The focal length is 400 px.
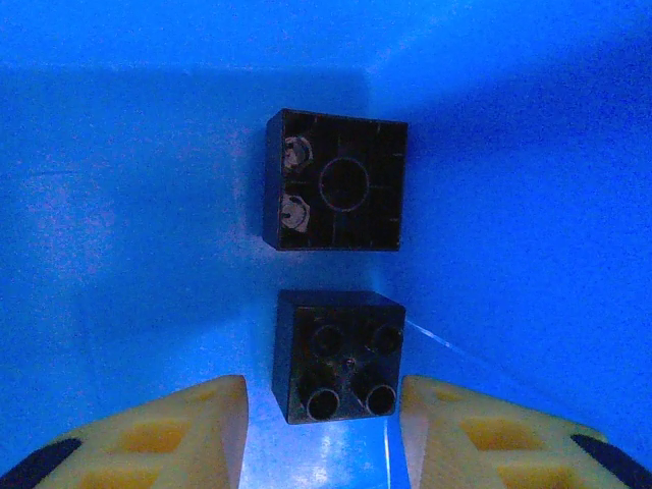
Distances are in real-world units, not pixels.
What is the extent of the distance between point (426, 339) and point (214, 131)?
0.08 meters

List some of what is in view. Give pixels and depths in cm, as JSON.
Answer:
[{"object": "black brick", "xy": [338, 355], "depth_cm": 10.4}]

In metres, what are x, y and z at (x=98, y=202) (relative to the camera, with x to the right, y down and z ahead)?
(-0.056, -0.011, 0.100)

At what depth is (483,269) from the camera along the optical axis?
8.3cm

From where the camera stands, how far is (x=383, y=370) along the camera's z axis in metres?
0.11

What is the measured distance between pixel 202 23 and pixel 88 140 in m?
0.04

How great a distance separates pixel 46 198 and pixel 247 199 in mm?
49

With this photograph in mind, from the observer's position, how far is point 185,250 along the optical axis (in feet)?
0.35

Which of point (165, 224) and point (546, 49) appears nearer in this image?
point (546, 49)

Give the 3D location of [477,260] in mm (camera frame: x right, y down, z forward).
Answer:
(33, 3, 84)

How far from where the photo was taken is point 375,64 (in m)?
0.11

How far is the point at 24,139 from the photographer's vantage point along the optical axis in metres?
0.09

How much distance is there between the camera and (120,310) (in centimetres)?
10.5

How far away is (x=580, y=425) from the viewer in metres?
0.07

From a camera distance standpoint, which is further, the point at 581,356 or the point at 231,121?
the point at 231,121

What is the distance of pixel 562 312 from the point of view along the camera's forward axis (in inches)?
2.70

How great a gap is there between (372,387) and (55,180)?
9.4cm

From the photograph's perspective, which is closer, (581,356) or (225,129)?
(581,356)
